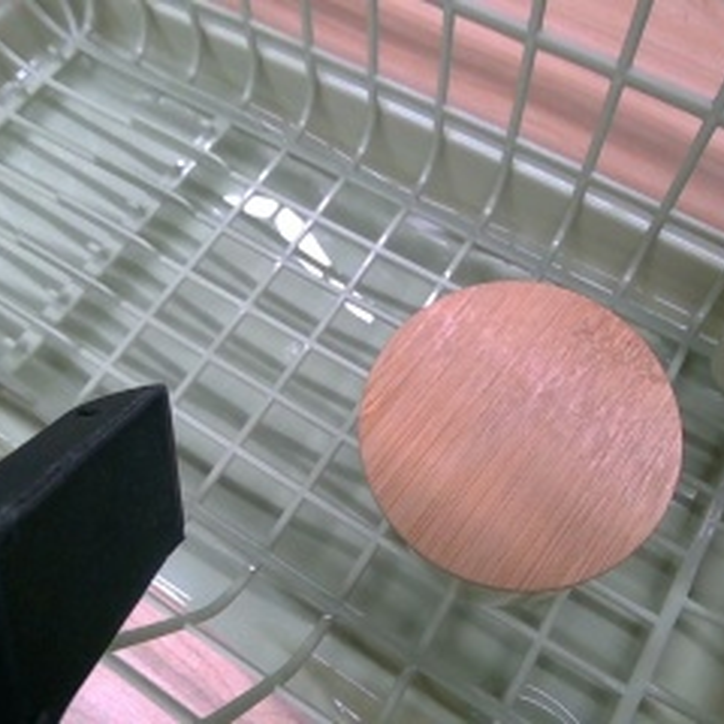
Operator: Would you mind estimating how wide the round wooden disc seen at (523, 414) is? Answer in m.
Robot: 0.066 metres
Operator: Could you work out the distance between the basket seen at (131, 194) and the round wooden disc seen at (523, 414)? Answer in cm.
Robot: 21.9 centimetres
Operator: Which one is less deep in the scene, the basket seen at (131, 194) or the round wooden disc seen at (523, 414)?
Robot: the round wooden disc
